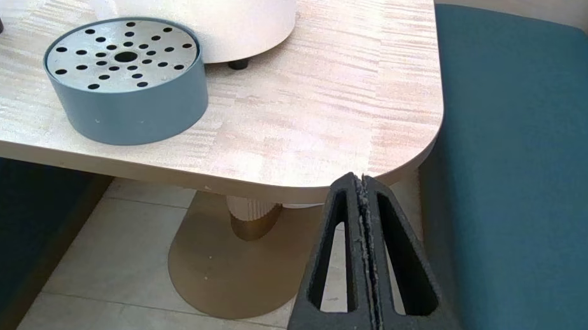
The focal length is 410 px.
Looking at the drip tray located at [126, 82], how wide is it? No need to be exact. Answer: Around 0.11 m across.
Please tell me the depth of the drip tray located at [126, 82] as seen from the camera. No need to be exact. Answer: I'd estimate 0.31 m.
